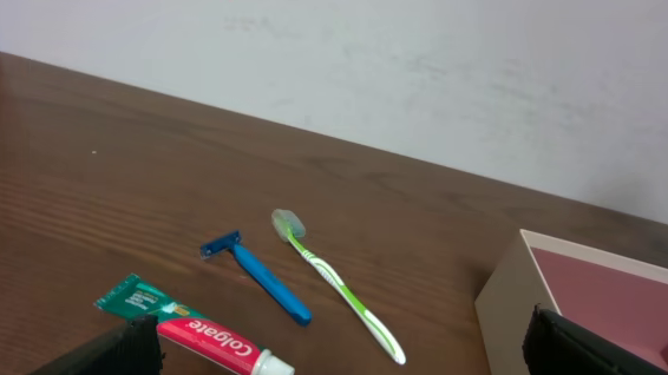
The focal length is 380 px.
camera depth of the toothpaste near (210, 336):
253mm
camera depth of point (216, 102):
624mm
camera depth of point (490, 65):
550mm
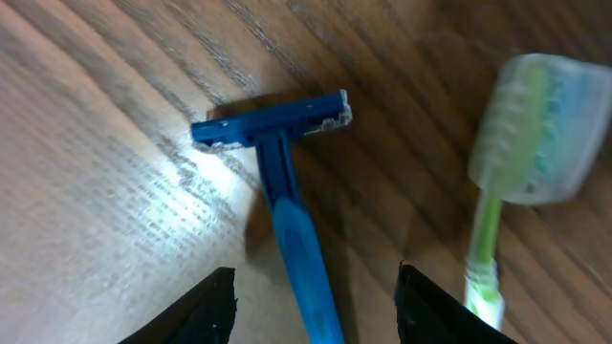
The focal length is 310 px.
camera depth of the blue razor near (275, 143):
81mm
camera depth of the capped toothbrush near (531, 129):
74mm
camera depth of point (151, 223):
104mm
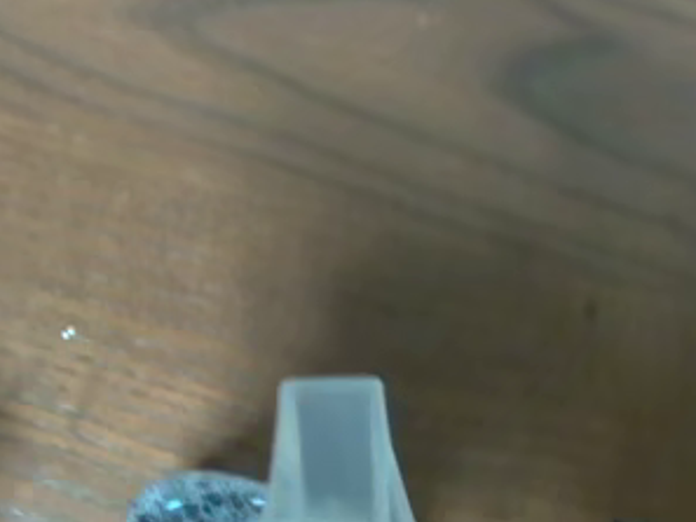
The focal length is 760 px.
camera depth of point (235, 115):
283mm
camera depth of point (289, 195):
276mm
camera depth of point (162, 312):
257mm
